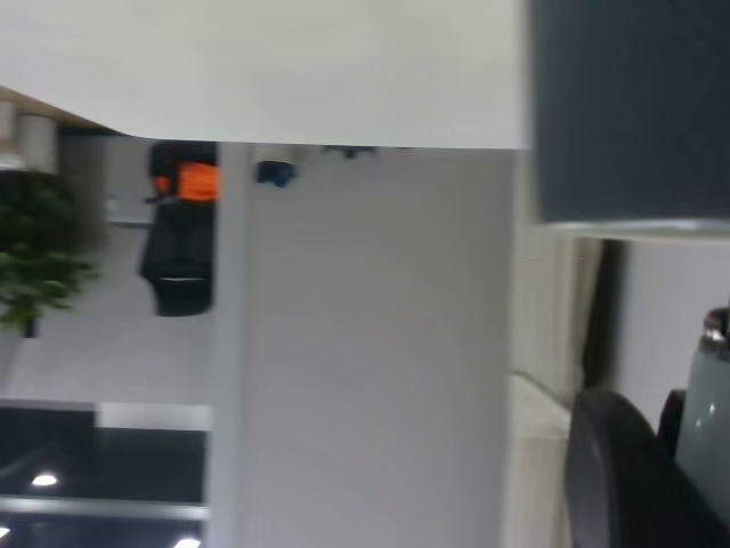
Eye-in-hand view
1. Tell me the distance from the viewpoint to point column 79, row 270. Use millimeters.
3734 mm
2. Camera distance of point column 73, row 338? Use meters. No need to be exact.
3.82 m
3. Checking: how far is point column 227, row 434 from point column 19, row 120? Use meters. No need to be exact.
2.73 m
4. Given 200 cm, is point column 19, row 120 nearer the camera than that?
no
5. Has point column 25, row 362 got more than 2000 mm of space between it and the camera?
yes
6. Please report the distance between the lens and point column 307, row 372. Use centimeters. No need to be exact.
148 cm
